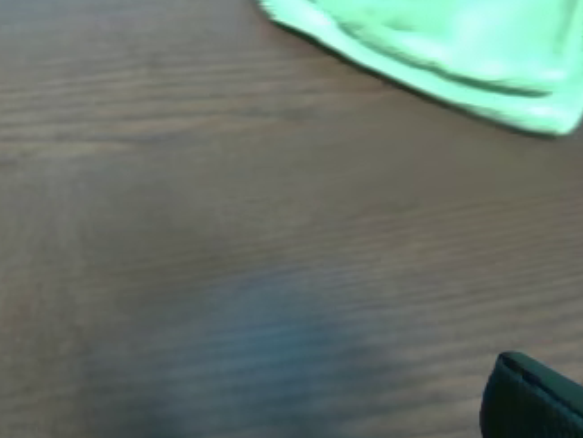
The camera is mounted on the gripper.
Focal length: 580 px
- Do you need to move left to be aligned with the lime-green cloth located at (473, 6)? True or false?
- False.
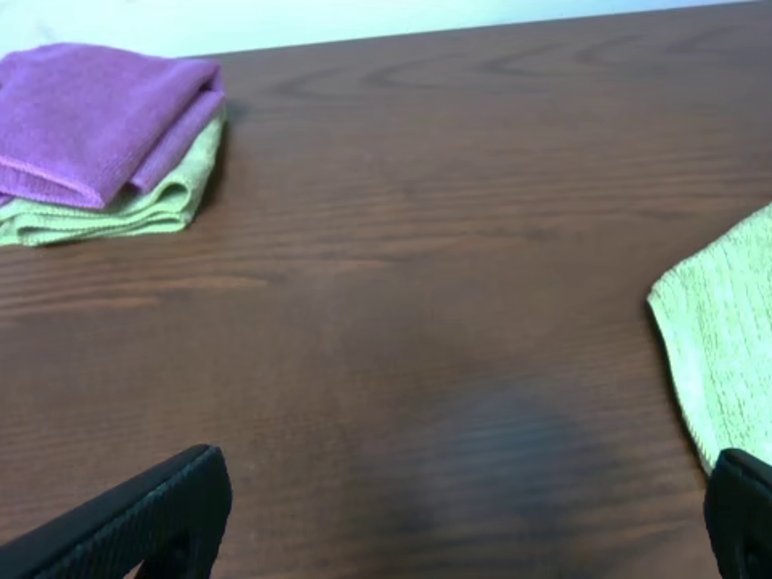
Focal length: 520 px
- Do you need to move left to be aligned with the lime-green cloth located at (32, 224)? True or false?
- True.
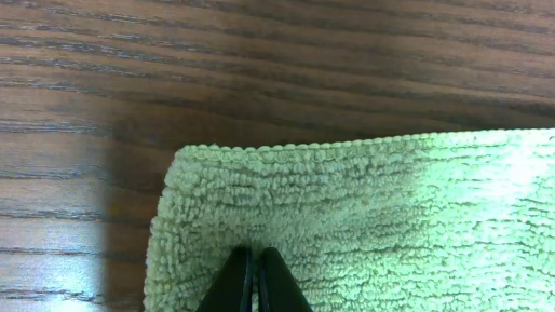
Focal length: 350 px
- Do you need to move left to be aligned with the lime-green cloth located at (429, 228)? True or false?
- False.
